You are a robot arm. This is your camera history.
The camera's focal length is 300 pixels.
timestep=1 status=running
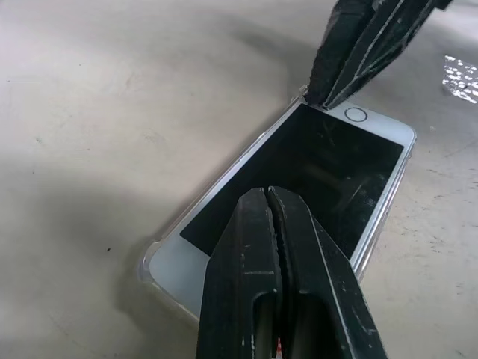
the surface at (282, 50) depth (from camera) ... 6.8 in.
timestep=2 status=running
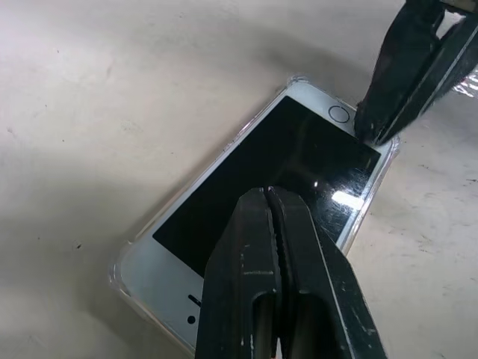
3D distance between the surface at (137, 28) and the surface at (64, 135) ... 2.9 in.
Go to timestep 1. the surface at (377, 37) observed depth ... 4.6 in.
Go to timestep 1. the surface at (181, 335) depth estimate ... 3.4 in.
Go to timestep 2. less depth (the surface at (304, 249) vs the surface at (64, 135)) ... The surface at (304, 249).
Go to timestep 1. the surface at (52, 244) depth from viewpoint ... 3.7 in.
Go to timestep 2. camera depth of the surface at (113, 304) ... 3.4 in.
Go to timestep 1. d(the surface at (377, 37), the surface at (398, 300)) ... 4.0 in.
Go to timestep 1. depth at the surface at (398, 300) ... 4.0 in.
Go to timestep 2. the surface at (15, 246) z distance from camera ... 3.6 in.
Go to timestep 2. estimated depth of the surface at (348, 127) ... 5.4 in.
